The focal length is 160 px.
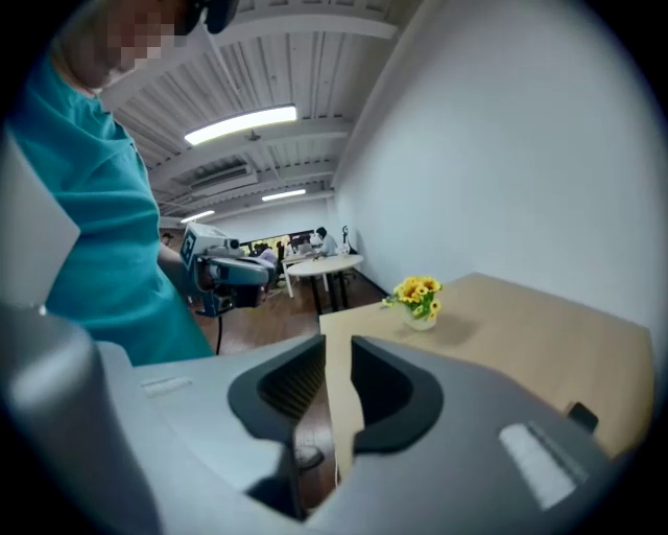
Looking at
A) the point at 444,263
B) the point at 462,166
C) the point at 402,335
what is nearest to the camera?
the point at 402,335

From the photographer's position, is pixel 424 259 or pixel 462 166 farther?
pixel 424 259

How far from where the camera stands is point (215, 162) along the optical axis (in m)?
2.501

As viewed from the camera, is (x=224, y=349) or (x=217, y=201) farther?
(x=217, y=201)

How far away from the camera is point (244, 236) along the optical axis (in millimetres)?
4731

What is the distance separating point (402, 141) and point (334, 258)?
162.8 cm

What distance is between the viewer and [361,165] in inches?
91.70

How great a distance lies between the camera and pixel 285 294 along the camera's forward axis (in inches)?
130.18

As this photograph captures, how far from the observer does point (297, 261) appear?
2.773 meters

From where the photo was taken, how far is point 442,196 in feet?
3.293

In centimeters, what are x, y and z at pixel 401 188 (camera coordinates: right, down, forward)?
(68.7, -77.8, 150.0)

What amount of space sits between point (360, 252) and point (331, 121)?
2506 mm

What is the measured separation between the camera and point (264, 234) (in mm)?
4829

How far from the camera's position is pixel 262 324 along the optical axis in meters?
2.126

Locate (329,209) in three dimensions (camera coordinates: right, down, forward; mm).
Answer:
(-227, -1764, 5082)

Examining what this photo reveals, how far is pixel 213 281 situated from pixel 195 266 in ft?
0.124

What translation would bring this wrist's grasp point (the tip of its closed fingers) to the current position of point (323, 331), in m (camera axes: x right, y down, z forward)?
(-0.044, 0.216, 0.471)

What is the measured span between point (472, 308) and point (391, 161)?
1.662m

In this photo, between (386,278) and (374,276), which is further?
(374,276)

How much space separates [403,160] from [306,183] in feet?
14.179

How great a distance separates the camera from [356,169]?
2.595m

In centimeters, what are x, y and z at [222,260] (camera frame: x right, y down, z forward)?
(-17.4, -0.2, 21.1)

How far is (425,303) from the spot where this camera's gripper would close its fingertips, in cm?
43.3

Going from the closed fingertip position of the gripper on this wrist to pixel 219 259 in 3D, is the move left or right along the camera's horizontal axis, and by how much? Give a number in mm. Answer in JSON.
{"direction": "left", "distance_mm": 176}

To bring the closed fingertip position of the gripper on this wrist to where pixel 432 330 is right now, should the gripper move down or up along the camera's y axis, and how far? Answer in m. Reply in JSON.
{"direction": "down", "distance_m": 0.174}

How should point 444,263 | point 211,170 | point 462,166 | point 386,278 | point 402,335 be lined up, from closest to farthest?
point 402,335 < point 462,166 < point 444,263 < point 386,278 < point 211,170

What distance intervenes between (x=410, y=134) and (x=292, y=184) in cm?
451.9
